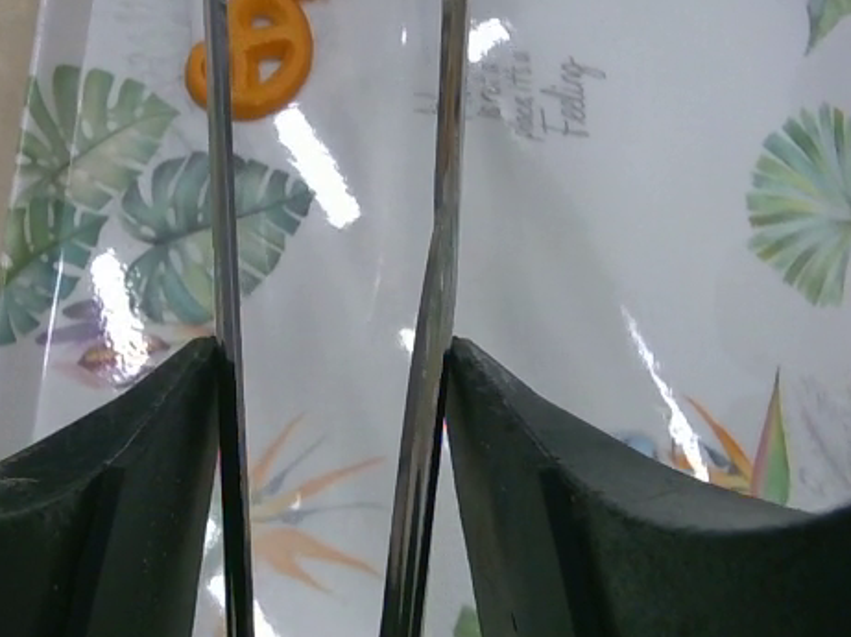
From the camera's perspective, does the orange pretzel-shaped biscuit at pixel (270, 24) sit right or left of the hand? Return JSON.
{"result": "left"}

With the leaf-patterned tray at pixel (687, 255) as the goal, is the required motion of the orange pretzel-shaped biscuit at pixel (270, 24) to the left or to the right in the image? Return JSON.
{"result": "right"}

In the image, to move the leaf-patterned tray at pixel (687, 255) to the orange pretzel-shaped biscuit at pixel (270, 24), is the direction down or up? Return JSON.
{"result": "up"}

